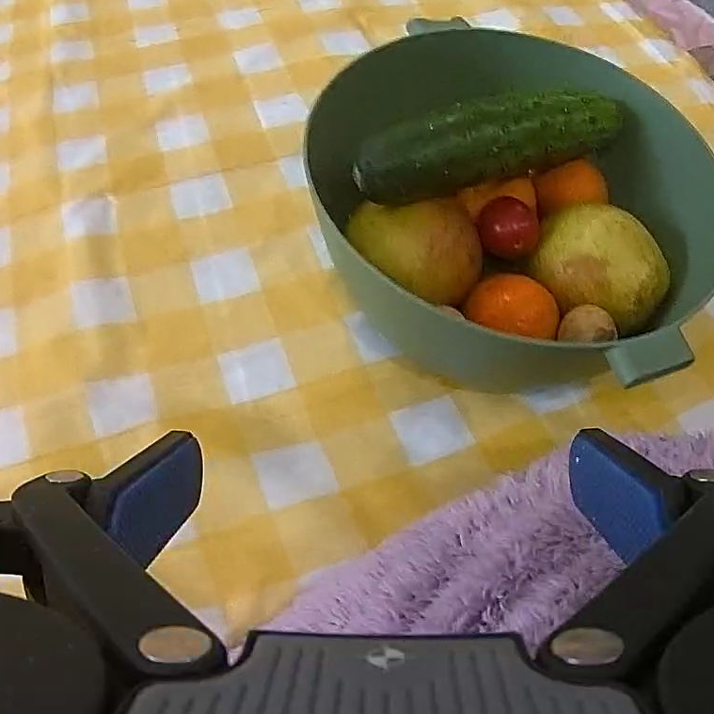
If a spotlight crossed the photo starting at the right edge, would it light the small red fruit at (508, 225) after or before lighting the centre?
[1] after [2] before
[2]
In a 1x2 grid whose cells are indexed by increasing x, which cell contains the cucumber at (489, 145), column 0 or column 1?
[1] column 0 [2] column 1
[2]
